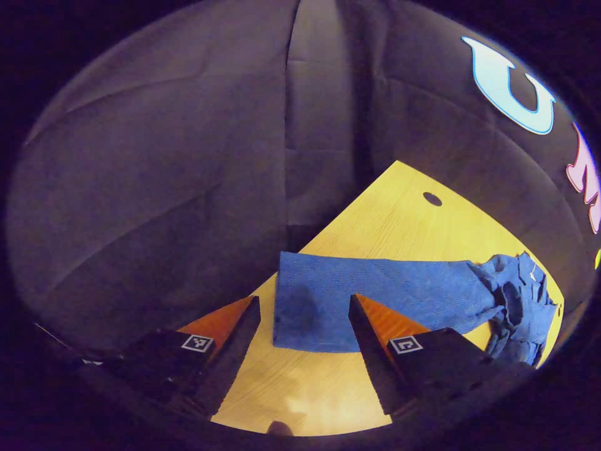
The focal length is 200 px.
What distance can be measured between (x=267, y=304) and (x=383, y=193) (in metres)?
0.310

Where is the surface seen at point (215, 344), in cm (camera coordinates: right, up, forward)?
(-4.0, -6.3, 7.1)

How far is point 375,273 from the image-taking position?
0.778ft

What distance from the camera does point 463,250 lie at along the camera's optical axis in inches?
11.31

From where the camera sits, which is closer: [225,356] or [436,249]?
[225,356]

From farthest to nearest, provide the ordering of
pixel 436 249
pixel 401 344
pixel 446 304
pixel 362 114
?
pixel 362 114 > pixel 436 249 > pixel 446 304 > pixel 401 344

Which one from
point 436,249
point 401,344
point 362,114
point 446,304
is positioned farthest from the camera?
point 362,114

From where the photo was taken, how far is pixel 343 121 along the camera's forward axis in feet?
1.545

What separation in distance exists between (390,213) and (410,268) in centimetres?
12.6

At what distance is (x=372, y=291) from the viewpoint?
21.7cm

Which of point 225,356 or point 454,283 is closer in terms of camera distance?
point 225,356

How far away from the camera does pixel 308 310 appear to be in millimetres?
196

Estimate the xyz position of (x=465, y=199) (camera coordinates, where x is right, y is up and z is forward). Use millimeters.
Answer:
(455, 86, 411)

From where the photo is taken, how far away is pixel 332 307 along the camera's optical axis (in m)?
0.200

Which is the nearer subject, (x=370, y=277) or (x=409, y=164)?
(x=370, y=277)

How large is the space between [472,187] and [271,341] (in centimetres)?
59.8

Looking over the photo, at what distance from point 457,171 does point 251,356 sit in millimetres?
607

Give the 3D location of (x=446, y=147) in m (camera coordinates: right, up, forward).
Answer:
(0.368, 0.229, 0.373)

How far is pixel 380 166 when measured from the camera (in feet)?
1.745

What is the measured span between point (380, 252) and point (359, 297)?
0.151m

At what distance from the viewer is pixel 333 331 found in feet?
0.583

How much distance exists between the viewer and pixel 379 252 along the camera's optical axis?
26.6cm

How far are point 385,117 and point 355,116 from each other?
84 millimetres
